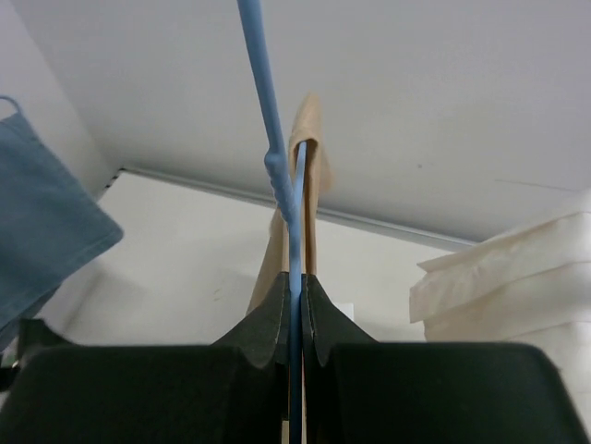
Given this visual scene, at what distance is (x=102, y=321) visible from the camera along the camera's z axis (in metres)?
0.63

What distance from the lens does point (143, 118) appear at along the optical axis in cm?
75.2

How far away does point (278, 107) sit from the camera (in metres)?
0.62

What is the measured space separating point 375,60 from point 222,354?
0.55 meters

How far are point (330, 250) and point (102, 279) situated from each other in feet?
1.44

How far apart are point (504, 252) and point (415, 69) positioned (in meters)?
0.32

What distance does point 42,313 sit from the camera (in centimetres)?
62.4

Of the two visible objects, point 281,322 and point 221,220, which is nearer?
point 281,322

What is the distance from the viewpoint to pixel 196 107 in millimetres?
684

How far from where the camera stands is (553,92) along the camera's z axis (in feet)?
1.55

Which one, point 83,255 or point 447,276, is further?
point 83,255

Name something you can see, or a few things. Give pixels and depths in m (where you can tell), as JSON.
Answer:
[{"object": "hanger", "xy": [268, 112]}, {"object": "blue cloth", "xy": [47, 231], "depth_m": 0.400}, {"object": "white cloth", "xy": [499, 287], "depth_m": 0.286}]

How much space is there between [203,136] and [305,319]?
2.314 feet

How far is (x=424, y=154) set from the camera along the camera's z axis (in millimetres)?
606

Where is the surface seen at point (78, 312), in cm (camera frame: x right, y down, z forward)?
(-40.1, 15.3, 64.3)

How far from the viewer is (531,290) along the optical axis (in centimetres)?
25.8

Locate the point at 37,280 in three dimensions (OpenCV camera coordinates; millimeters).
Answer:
(-301, 62, 409)
